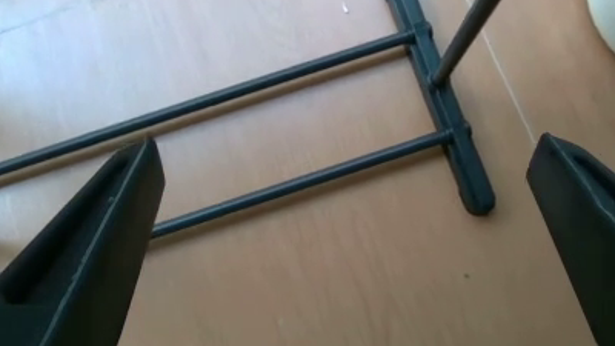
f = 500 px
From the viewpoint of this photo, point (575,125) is 0.740 m away.
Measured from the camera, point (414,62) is 0.752 m away.
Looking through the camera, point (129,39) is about 0.785 m away.
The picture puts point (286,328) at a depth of 0.703 m.
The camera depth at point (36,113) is 0.770 m.
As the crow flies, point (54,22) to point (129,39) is 0.127 m.
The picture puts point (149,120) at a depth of 0.741 m.
